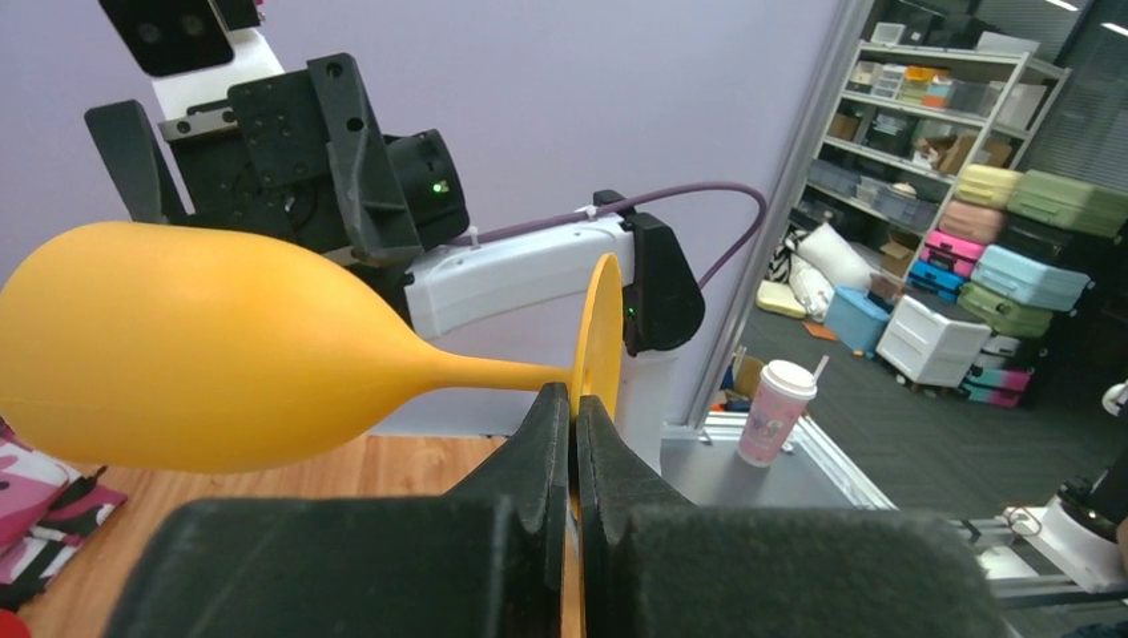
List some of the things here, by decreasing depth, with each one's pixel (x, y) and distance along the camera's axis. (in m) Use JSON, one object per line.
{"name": "white storage box", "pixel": [889, 33], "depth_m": 4.335}
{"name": "white storage box", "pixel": [890, 81], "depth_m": 4.252}
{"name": "white pillow", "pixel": [824, 247], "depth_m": 4.210}
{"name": "white pillow", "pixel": [809, 287], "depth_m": 4.160}
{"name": "blue storage bin", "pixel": [923, 275], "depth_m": 3.885}
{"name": "blue storage bin", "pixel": [859, 323], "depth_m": 3.852}
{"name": "white storage box", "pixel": [988, 41], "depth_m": 3.820}
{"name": "white storage box", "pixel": [1018, 110], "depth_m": 3.764}
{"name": "pink suitcase", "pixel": [958, 255], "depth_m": 3.701}
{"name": "pink suitcase", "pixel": [979, 225], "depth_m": 3.632}
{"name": "white storage box", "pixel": [931, 340], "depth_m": 3.384}
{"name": "green suitcase", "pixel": [1008, 318], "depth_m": 3.370}
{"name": "light blue suitcase", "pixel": [1022, 279], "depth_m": 3.339}
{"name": "green suitcase", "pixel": [1068, 204], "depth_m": 3.189}
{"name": "pink cup with straw", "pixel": [785, 388], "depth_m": 0.902}
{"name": "pink patterned cloth", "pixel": [48, 509], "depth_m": 0.565}

